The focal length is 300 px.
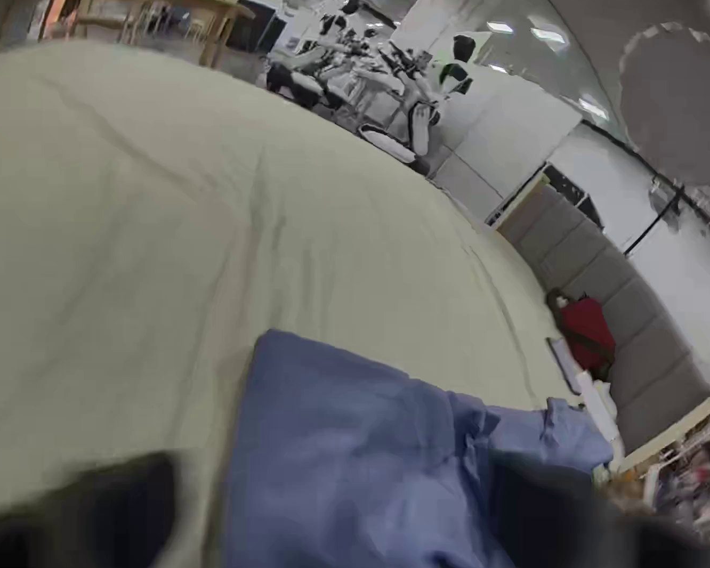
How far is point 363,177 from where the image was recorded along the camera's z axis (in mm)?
596

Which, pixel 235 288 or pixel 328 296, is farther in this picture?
pixel 328 296

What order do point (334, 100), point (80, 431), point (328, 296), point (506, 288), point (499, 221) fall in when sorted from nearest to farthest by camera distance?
1. point (80, 431)
2. point (328, 296)
3. point (506, 288)
4. point (499, 221)
5. point (334, 100)

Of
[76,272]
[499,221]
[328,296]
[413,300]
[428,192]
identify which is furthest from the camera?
[499,221]

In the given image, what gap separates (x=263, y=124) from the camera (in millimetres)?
515

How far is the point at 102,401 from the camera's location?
98 mm

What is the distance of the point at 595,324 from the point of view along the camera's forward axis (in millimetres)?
757

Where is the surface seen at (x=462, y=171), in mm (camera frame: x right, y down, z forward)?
(1177, -1239, 3071)

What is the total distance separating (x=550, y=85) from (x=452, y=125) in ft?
22.117

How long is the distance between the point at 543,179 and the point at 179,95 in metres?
1.423

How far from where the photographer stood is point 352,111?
4.329m

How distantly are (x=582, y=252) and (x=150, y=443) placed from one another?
128.8cm

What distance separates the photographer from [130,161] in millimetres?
225

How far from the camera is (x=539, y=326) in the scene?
26.43 inches

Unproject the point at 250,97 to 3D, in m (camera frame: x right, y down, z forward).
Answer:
(-0.258, -0.488, 0.659)

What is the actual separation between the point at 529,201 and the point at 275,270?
1377 millimetres

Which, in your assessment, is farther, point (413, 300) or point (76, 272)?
point (413, 300)

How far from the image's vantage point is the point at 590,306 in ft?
2.638

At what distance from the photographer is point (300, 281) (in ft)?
0.804

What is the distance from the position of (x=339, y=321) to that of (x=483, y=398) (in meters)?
0.183

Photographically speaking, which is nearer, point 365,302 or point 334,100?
point 365,302

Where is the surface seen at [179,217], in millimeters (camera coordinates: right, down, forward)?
(-139, -56, 212)

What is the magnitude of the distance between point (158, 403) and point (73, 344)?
0.056m
